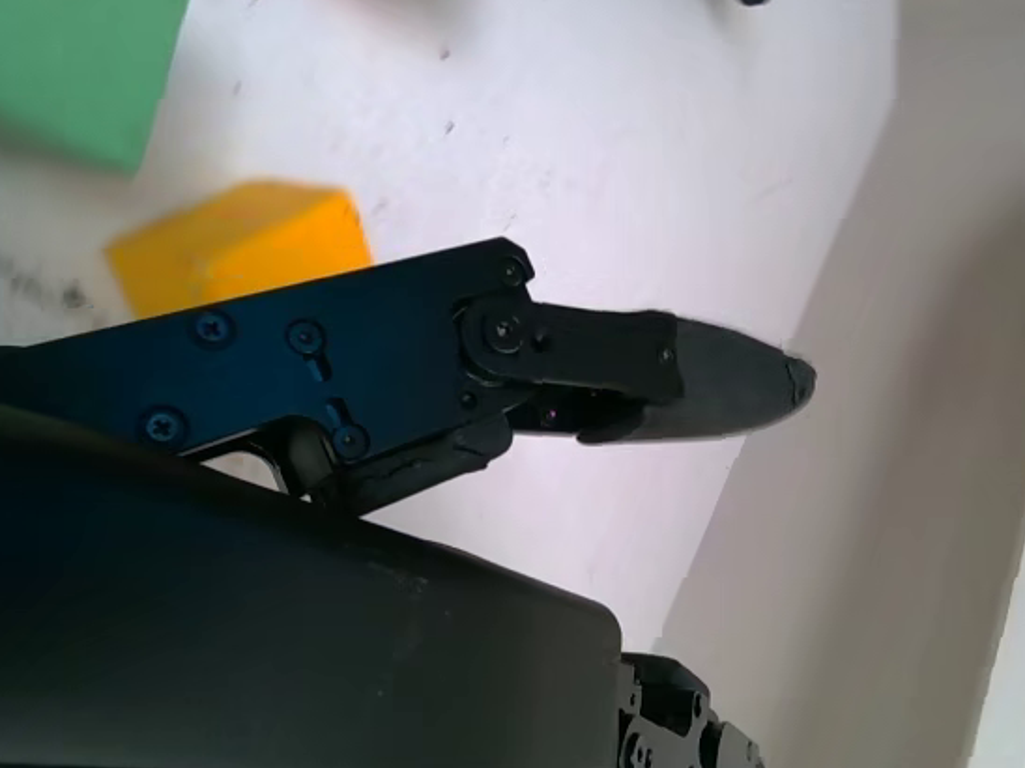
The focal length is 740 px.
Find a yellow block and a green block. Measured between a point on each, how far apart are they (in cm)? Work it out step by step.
Yellow block: pixel (266, 236), depth ≈ 17.9 cm
Green block: pixel (58, 64), depth ≈ 13.7 cm
Difference in the image plane ≈ 3.1 cm
Depth difference = 17.9 - 13.7 = 4.2 cm
Distance = √(difference in the image plane² + depth difference²) = √(3.1² + 4.2²) = 5.2 cm
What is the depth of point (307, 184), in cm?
24.5
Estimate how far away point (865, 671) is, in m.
0.765
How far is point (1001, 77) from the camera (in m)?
0.915
